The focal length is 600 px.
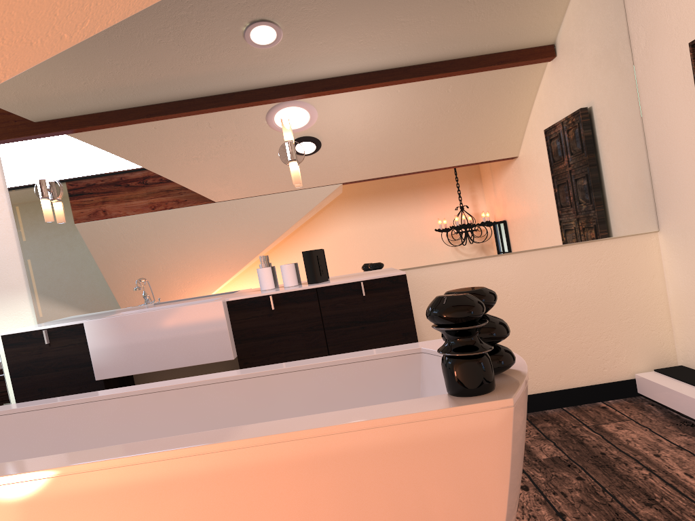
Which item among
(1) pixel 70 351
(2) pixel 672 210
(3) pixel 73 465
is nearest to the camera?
(3) pixel 73 465

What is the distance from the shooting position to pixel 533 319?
10.2ft

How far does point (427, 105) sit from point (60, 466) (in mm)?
2472

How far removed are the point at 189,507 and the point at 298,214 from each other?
2047 millimetres

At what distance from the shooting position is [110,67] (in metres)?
3.03

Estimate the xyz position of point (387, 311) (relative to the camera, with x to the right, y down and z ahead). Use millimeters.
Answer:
(183, 123, 2729)

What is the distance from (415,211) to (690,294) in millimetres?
1392

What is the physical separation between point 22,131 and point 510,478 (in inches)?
115

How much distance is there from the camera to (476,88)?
3058 mm

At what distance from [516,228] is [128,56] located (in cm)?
215

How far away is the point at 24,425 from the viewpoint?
6.10 ft

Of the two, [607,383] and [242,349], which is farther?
[607,383]

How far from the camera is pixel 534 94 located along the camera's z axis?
3061 millimetres

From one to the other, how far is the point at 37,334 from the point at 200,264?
31.8 inches

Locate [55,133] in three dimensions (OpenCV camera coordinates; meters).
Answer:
(-1.47, -0.76, 3.03)

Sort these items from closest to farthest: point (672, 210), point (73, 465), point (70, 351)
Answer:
point (73, 465) → point (70, 351) → point (672, 210)

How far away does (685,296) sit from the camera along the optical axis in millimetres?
2961

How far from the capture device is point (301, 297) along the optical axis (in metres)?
2.72

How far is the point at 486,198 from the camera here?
10.1 ft

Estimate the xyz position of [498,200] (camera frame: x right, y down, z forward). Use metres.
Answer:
(0.77, -0.43, 3.07)

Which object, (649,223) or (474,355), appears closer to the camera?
(474,355)

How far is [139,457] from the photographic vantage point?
1156mm

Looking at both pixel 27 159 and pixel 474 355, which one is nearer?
pixel 474 355
